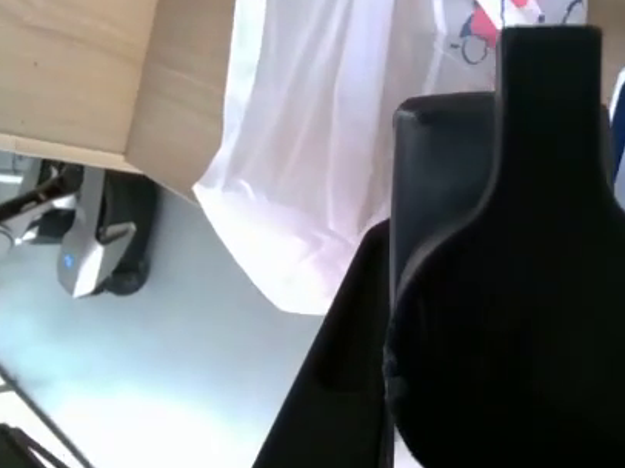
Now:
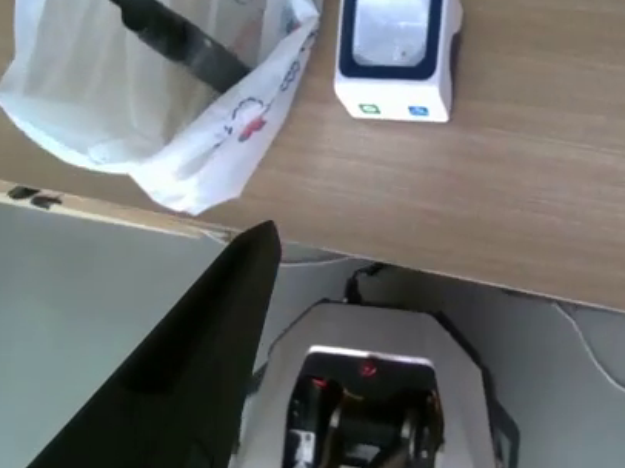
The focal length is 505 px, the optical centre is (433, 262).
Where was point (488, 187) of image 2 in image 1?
out of view
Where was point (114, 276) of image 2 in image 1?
hidden
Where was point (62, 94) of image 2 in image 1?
[261, 178]
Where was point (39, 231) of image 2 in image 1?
hidden
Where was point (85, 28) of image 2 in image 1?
[290, 100]
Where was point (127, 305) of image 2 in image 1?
hidden
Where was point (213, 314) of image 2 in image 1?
on the gripper
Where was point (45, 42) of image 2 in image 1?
[248, 127]
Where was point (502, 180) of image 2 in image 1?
out of view
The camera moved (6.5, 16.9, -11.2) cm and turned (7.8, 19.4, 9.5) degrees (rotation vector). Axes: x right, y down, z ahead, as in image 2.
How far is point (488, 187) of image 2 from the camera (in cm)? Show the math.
Match in image 1: out of view, so can't triangulate
Depth by eye ≈ 45.0 cm
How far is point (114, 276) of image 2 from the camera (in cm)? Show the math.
Match in image 1: hidden, so can't triangulate
Depth by eye ≈ 134.9 cm
